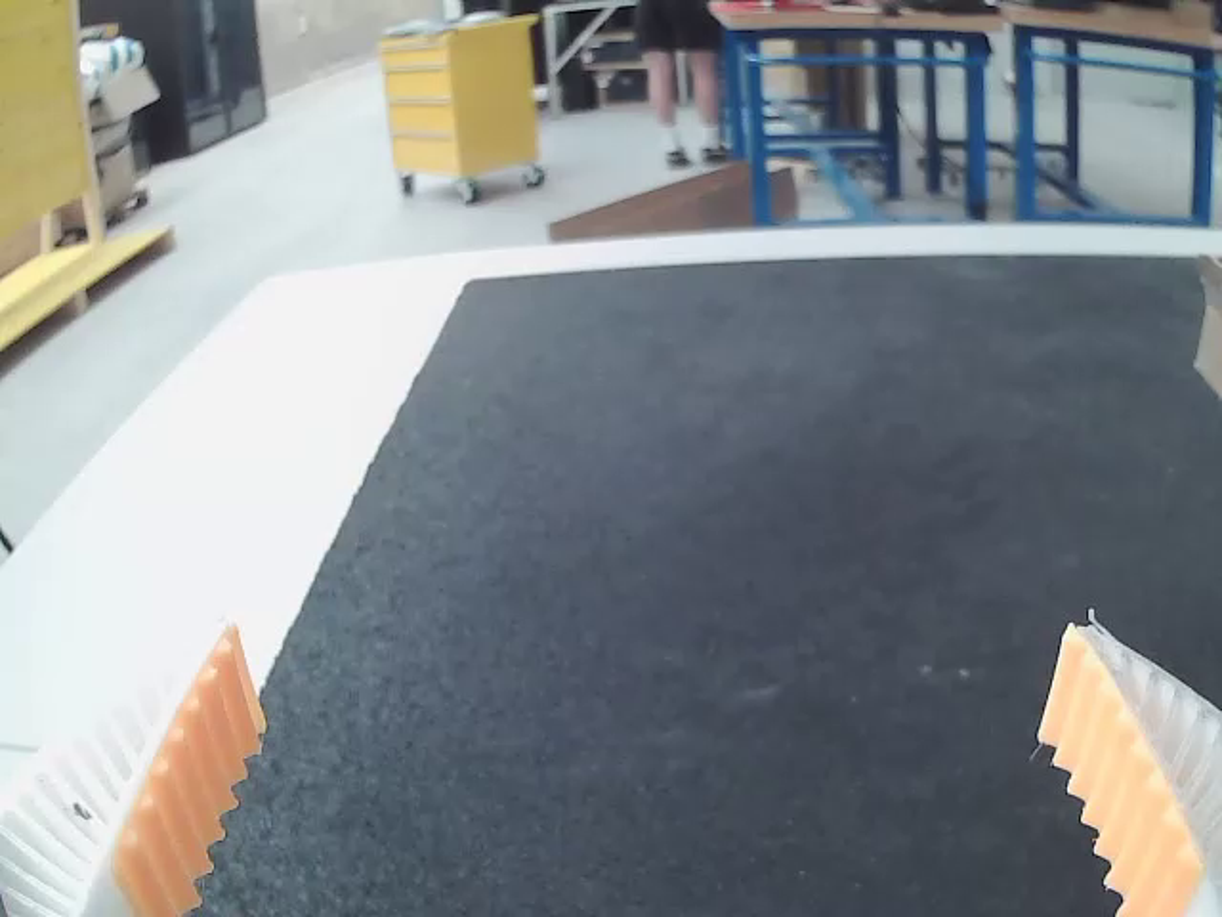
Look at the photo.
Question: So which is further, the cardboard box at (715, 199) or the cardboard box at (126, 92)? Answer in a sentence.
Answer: It's the cardboard box at (126, 92).

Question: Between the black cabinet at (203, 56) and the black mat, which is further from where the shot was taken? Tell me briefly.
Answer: Farther: the black cabinet

